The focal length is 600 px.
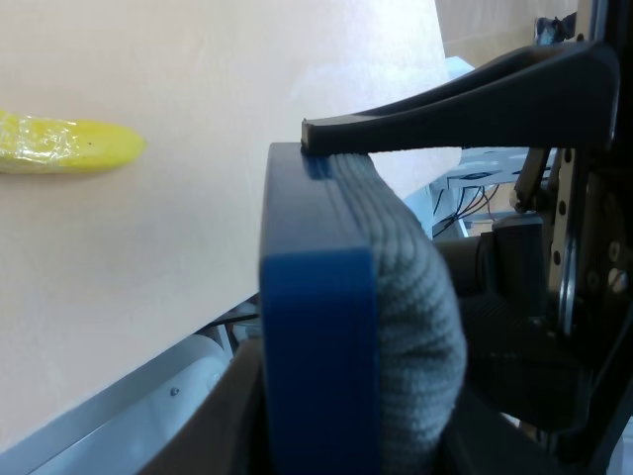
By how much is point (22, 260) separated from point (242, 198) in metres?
0.190

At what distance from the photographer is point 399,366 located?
3.05 inches

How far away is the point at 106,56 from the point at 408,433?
0.396 meters

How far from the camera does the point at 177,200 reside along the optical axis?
1.489ft

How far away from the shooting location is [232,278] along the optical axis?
0.496 metres

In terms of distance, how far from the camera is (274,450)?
0.260 feet

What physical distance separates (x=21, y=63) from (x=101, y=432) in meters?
0.322

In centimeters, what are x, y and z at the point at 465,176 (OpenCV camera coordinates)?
(32.4, -13.8, 134.3)

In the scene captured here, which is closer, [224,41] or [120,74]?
[120,74]

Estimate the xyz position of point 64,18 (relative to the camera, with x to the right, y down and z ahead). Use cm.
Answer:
(-16.3, -14.1, 39.0)

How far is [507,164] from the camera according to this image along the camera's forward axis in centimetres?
122.8

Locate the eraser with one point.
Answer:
(336,297)

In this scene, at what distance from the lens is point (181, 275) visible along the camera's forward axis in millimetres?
454

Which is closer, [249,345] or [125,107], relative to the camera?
[249,345]

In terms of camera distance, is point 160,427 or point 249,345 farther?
point 160,427

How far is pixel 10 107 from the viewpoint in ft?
1.179

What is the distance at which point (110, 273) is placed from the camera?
40.7 cm

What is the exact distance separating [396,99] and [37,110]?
443 millimetres
